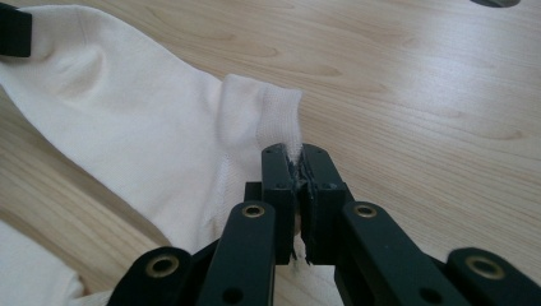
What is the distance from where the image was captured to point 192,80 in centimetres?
16.3

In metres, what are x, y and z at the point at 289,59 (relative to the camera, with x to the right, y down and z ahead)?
(0.014, -0.070, 0.209)

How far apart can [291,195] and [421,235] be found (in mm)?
97

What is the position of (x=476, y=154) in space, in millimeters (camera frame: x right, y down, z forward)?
(120, 1, 159)

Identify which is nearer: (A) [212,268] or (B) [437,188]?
(A) [212,268]

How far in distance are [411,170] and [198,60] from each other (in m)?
0.17

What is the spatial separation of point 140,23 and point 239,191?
0.684 feet

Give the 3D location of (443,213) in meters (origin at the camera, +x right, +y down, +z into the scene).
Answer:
(0.089, 0.031, 0.141)

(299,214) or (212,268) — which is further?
(299,214)

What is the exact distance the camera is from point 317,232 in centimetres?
7.6

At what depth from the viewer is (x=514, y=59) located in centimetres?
20.2

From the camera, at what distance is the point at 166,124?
15.3cm

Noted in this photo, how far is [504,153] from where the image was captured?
15.9cm

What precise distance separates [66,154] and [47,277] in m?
0.06

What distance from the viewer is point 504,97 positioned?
0.18 meters

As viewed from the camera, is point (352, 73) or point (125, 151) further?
point (352, 73)

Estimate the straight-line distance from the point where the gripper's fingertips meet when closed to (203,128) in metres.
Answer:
0.06

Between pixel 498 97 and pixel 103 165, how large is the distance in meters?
0.24

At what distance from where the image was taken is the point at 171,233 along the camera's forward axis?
11.6 centimetres

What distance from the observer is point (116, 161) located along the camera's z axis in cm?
13.7

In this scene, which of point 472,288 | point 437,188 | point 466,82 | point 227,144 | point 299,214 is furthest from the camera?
point 466,82

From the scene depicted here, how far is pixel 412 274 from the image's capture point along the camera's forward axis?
0.166 ft

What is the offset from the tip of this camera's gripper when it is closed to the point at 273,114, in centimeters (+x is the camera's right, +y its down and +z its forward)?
(-0.7, -2.2, 0.1)

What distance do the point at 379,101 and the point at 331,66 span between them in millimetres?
44

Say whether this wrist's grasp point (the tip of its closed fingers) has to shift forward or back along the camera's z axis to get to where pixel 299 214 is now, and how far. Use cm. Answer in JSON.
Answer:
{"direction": "back", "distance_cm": 2.7}

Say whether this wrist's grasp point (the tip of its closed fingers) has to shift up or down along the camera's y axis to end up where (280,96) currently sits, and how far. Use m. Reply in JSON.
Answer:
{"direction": "up", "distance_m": 0.031}

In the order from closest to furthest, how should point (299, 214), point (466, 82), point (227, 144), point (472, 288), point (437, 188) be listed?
point (472, 288) → point (299, 214) → point (227, 144) → point (437, 188) → point (466, 82)
